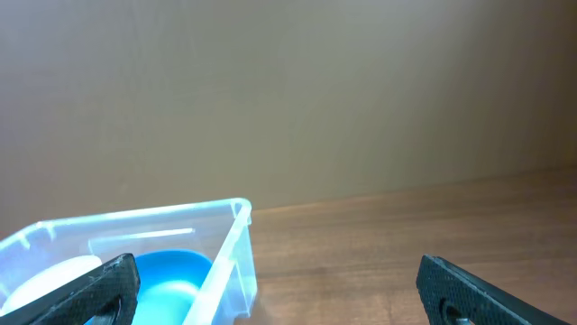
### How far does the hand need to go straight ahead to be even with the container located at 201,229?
28.1 cm

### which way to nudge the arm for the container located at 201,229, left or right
Left

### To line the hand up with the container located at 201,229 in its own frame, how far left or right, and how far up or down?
12.8 cm to the left / 20.2 cm down

